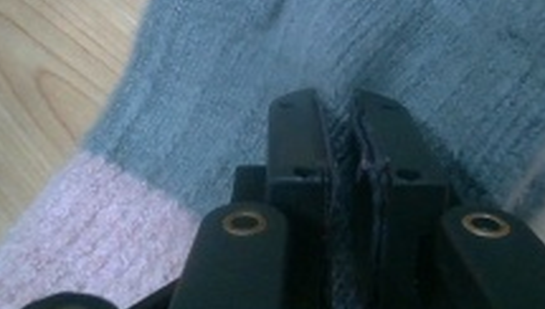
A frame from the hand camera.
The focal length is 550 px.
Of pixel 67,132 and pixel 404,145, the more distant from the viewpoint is pixel 67,132.
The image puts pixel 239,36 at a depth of five inches.
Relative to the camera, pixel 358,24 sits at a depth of four inches.
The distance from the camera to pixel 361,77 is four inches.
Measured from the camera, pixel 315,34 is four inches away.
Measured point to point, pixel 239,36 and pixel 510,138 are two inches apart.
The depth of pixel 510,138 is four inches.
